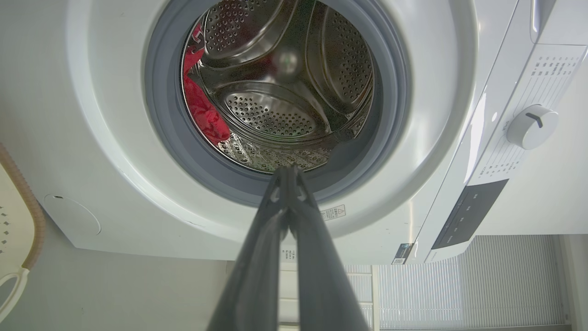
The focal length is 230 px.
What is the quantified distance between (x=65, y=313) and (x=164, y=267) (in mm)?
382

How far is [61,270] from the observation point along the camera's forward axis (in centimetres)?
47.6

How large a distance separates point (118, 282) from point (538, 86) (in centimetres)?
98.7

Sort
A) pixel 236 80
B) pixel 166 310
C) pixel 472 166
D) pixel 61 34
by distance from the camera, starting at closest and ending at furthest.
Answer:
pixel 61 34 < pixel 472 166 < pixel 236 80 < pixel 166 310

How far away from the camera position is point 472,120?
0.937 ft

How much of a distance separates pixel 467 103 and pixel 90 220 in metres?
0.644

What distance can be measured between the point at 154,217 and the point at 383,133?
1.330 feet

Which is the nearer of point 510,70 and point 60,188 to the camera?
point 510,70

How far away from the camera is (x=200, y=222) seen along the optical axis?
0.414 metres

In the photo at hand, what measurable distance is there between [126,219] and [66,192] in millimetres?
109

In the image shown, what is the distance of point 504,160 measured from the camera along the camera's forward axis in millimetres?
326

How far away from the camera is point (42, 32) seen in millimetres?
246

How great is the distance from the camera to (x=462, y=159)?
31.7 centimetres

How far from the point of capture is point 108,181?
1.189 feet

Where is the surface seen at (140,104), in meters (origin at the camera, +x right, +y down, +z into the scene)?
(-0.210, -0.076, 0.312)

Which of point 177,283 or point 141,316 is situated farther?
point 177,283

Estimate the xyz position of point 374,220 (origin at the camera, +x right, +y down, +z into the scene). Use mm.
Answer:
(140, 105, 386)

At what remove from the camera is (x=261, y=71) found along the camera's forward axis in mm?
653

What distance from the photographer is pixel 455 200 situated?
361 mm

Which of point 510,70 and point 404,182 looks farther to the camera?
point 404,182

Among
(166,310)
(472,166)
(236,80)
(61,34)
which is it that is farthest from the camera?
(166,310)

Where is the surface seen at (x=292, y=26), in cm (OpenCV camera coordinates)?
(0.2, -33.9, 57.8)

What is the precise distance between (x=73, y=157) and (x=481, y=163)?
614 millimetres
